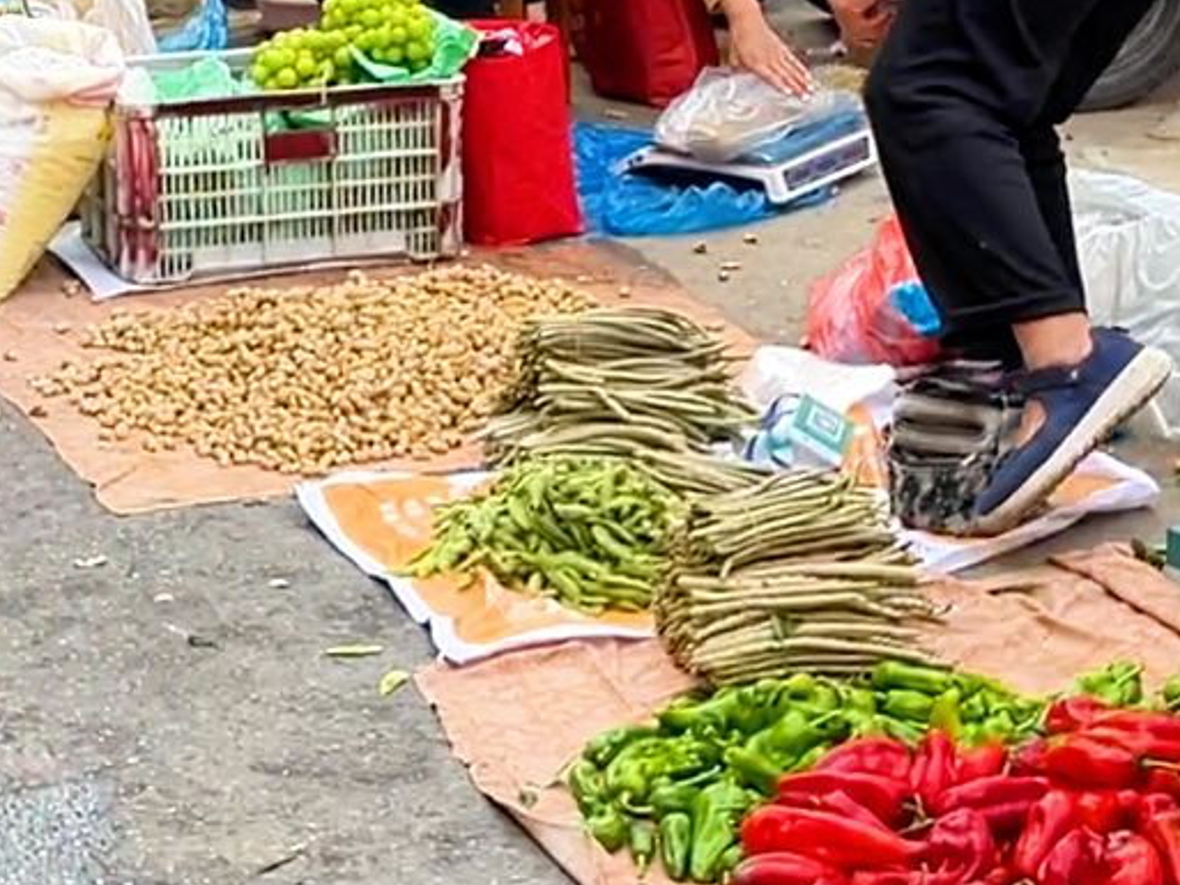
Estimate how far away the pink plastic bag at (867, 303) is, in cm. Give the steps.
Endpoints: (889, 216), (889, 366)
Actual size: about 27.9 cm
Size in pixels = 366 - 216 = 150 px
Focal length: about 2860 px
Depth = focal length * actual size / size in pixels = 2860 * 27.9 / 150 = 532.0 cm
